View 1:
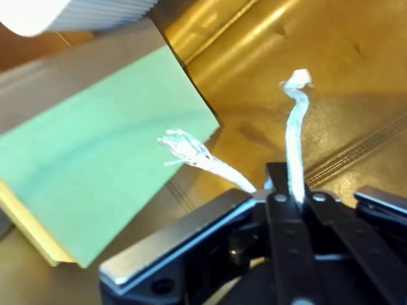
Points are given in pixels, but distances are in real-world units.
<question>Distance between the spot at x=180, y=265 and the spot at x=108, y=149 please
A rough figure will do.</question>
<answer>about 0.21 metres</answer>
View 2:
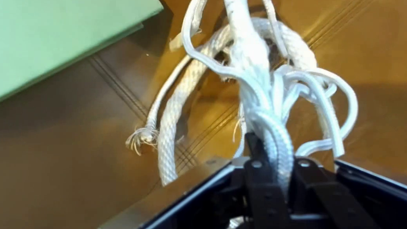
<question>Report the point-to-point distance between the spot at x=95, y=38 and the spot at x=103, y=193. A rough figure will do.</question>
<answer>about 0.13 metres</answer>
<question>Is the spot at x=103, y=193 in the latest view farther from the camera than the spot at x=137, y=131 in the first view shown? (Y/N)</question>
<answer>N</answer>
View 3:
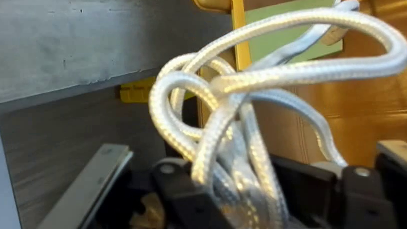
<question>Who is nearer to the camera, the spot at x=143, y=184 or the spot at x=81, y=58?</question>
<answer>the spot at x=143, y=184</answer>
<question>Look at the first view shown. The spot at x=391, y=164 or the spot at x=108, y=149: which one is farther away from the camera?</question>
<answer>the spot at x=391, y=164</answer>
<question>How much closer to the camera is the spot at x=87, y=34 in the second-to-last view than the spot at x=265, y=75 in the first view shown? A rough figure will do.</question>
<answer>0.15 metres</answer>
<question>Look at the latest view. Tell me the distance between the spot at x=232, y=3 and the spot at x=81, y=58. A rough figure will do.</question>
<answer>about 0.28 metres</answer>
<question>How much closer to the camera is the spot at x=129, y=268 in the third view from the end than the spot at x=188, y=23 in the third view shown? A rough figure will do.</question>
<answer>0.82 metres</answer>
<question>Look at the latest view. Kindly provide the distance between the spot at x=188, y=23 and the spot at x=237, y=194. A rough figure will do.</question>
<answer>about 0.81 metres</answer>
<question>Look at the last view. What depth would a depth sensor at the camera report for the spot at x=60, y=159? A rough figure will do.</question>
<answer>about 1.41 metres</answer>
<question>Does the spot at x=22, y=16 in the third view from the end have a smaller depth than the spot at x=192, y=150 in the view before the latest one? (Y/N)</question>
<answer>Y</answer>
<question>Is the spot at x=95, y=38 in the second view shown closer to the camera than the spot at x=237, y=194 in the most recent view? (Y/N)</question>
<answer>N</answer>
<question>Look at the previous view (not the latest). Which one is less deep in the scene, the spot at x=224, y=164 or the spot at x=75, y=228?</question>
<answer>the spot at x=224, y=164</answer>
